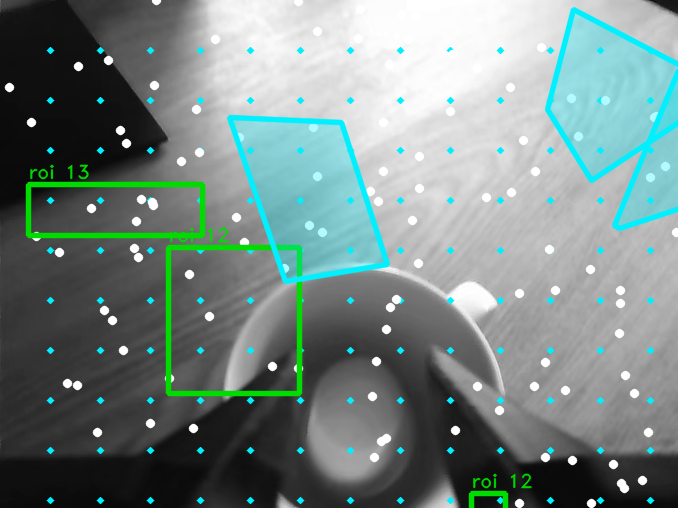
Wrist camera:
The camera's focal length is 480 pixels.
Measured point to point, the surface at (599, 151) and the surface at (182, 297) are 0.27 m apart.
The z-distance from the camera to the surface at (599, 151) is 0.31 m.
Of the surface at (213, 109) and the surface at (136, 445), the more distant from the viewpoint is the surface at (213, 109).
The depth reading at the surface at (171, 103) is 0.31 m.
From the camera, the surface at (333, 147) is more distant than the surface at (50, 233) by 0.05 m.
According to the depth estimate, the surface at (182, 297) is 0.23 m from the camera.
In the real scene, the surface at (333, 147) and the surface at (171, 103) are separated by 0.11 m, point to point.
